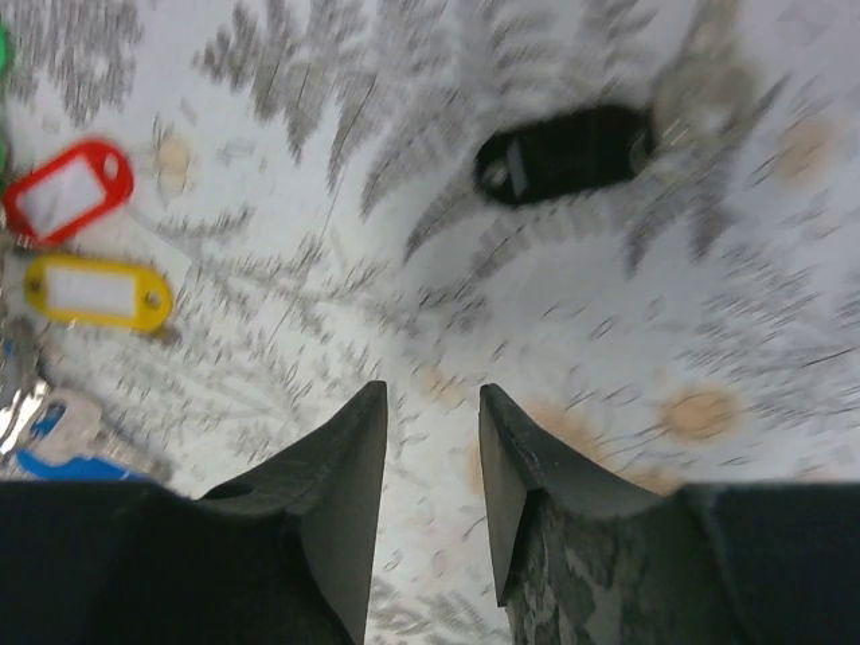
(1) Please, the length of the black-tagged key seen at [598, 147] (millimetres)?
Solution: Approx. 48 millimetres.
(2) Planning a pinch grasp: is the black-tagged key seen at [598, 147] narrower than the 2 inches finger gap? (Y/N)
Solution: Y.
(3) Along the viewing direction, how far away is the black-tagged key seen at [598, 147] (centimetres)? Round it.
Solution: Approx. 14 centimetres.
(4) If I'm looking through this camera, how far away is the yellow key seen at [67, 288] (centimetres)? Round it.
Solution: Approx. 18 centimetres.
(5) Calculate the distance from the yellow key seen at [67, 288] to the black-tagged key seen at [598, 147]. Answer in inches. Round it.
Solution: Approx. 7 inches.
